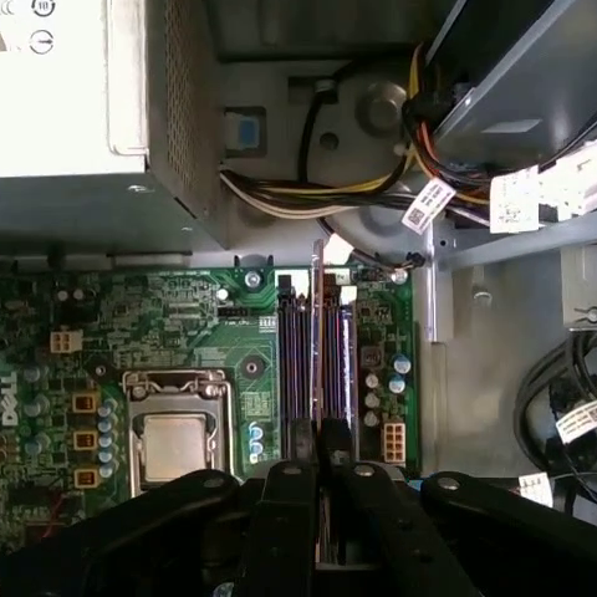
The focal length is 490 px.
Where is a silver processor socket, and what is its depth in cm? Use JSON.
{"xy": [182, 407], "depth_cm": 23.8}
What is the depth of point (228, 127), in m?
0.251
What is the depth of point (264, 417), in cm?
24.2
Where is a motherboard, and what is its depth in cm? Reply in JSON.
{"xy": [76, 391], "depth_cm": 23.6}
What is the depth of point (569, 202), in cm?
13.0
